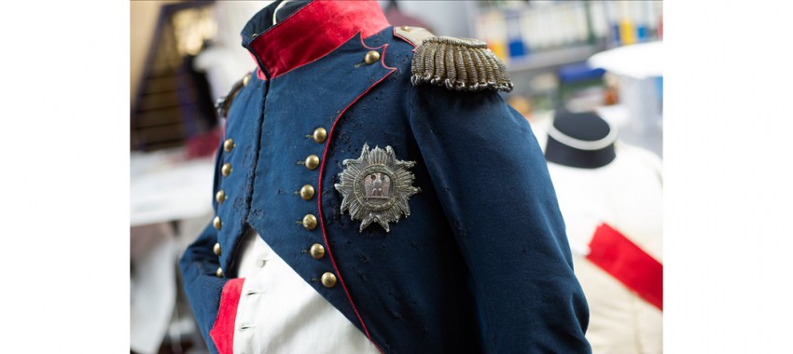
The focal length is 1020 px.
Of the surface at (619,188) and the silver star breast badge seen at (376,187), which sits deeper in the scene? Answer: the surface at (619,188)
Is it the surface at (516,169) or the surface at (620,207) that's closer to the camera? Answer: It looks like the surface at (516,169) is nearer.
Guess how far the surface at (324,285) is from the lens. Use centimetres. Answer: The camera is 99.5 centimeters from the surface at (324,285).
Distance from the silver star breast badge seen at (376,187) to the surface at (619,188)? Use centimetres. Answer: About 49.1 centimeters, straight-line.
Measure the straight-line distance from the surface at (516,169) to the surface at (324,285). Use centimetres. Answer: Looks like 21.8 centimeters.
